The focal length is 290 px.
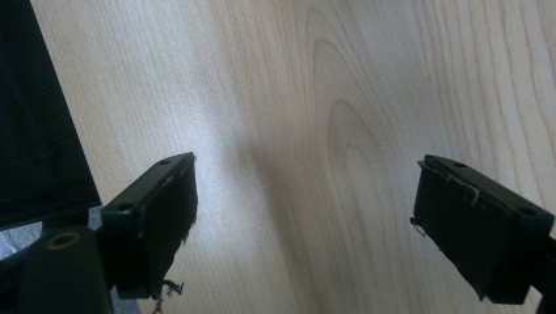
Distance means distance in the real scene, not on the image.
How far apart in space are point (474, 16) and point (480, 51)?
0.053ft

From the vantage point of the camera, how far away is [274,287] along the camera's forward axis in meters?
0.143

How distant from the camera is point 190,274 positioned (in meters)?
0.143

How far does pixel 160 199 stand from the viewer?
73 millimetres

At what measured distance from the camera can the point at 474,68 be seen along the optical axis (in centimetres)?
13.1

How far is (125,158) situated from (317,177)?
93mm

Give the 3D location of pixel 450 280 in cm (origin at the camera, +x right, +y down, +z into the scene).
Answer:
(8.7, 6.2, 14.1)

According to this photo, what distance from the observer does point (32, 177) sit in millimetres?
261

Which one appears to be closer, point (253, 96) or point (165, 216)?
point (165, 216)

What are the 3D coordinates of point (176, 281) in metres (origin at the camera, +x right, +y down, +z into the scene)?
(-0.051, 0.063, 0.143)

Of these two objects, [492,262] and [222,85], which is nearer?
[492,262]

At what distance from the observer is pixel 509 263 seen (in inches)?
2.56

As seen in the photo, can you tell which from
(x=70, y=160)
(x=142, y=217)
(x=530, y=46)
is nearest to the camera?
(x=142, y=217)

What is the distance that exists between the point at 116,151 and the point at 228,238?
6.9cm

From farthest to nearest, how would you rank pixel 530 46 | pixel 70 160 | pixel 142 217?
1. pixel 70 160
2. pixel 530 46
3. pixel 142 217

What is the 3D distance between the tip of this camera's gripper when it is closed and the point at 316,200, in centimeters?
3.1

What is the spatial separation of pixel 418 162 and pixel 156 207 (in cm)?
11.4

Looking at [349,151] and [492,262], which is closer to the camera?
[492,262]

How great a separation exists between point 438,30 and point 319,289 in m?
0.136

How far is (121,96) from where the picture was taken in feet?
0.440

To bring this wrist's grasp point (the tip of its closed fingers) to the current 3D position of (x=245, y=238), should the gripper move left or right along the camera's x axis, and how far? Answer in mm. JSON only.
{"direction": "left", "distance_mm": 24}

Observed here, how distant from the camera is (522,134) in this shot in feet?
0.438

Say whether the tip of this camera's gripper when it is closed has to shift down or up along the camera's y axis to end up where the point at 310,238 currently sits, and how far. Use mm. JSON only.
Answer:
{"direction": "down", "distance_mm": 32}

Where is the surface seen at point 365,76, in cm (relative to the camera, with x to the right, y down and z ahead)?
(4.1, -3.8, 13.2)

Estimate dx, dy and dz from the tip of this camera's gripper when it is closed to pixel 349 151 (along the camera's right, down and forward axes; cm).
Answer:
(2.5, -1.1, 2.3)

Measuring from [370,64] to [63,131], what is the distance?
0.856 ft

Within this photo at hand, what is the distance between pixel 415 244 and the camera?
0.140 m
